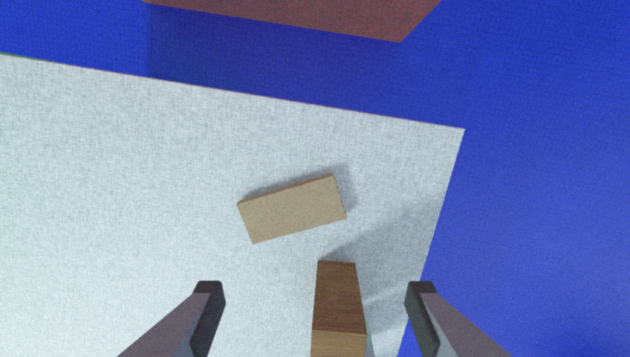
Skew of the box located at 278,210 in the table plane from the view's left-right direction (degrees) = 18 deg
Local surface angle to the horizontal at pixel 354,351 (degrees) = 0 deg
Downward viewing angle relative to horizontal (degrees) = 76 deg
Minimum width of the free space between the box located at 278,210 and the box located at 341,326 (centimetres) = 7.7 cm
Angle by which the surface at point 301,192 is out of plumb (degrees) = 90 deg
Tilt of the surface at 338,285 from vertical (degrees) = 0 deg
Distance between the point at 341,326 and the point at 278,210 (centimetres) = 20.9 cm
